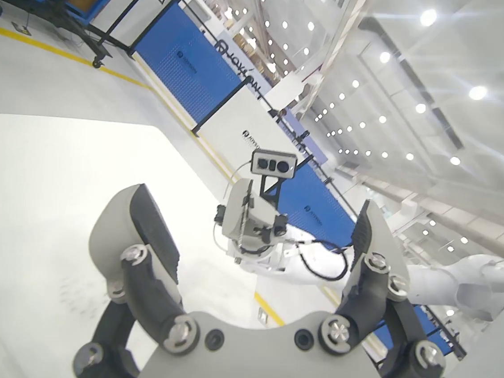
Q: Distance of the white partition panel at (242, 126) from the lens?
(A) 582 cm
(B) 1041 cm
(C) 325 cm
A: (C)
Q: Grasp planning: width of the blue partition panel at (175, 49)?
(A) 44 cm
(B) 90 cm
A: (B)
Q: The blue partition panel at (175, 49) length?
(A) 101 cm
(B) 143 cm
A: (B)
